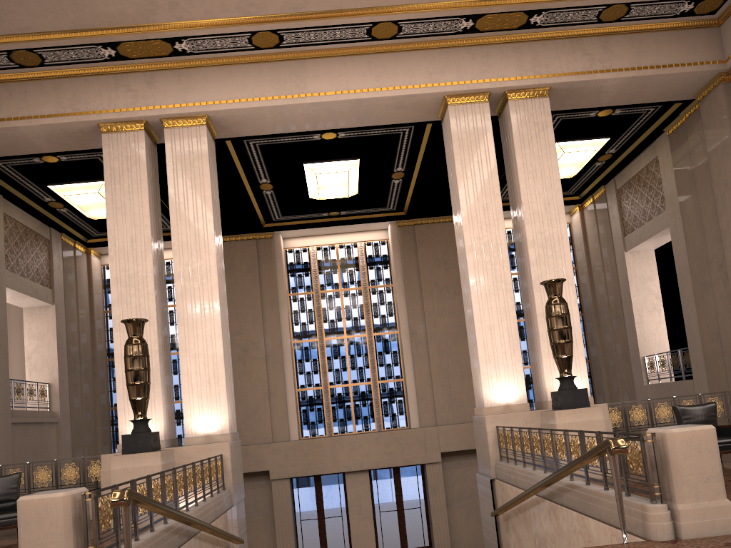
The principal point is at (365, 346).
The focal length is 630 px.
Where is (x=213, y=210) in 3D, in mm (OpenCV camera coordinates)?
(-2502, -2222, 10323)

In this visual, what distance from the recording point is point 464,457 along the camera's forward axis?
16906 millimetres

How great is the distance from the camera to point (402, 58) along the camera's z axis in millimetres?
10504

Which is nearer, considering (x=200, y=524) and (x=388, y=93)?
(x=200, y=524)

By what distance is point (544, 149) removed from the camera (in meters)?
10.6

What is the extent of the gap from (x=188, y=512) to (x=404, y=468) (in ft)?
33.0

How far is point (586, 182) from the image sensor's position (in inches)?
635

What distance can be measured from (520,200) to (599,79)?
245 centimetres

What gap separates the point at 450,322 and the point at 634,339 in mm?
4615

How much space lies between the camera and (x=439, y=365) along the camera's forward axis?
1685 centimetres

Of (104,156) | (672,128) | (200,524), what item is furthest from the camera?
(672,128)

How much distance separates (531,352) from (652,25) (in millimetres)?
5908

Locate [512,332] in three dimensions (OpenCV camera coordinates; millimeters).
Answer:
(2390, -227, 10198)

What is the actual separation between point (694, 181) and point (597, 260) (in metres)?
4.81

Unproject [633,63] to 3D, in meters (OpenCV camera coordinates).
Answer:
(4.52, -4.76, 10.61)

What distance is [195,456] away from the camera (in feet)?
31.4

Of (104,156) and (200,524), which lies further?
(104,156)

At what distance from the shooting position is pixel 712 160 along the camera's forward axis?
11.3m

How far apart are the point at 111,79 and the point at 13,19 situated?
1566 millimetres

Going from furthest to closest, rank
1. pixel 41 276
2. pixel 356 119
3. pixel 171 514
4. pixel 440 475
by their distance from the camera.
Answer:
1. pixel 440 475
2. pixel 41 276
3. pixel 356 119
4. pixel 171 514

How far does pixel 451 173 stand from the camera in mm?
10873

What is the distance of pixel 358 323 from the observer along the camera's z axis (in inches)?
692

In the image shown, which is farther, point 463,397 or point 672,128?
point 463,397
